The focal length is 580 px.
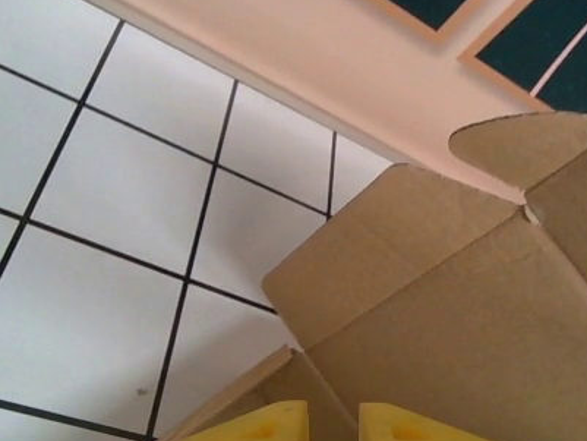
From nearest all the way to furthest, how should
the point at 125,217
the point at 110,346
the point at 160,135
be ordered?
the point at 110,346, the point at 125,217, the point at 160,135

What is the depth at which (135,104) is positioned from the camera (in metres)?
0.422

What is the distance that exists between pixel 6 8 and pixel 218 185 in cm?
18.8

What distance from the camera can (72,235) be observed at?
347mm

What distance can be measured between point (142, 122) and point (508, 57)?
0.314 meters

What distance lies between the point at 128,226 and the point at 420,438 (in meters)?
0.316

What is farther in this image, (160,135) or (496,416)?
(160,135)

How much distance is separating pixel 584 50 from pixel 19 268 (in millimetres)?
463

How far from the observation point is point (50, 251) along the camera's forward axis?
0.335m

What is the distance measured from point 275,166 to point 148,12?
16.4cm

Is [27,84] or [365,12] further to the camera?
[365,12]

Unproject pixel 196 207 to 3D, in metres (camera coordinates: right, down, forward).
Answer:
(-0.066, -0.009, 0.403)

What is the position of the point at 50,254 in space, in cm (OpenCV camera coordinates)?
(-13.7, 1.9, 33.4)

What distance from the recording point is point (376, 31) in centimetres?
48.7

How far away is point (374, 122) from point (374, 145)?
0.086 ft

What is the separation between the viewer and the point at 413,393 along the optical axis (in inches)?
10.50

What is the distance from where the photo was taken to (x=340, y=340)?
305 mm

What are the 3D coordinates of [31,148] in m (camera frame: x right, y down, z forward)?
(-0.160, -0.044, 0.362)

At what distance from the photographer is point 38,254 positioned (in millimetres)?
331

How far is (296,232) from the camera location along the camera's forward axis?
1.444 ft

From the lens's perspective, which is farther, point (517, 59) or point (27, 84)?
point (517, 59)

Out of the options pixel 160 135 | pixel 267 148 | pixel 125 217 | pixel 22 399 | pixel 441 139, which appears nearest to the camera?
pixel 22 399

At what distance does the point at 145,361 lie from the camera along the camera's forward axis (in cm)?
33.1
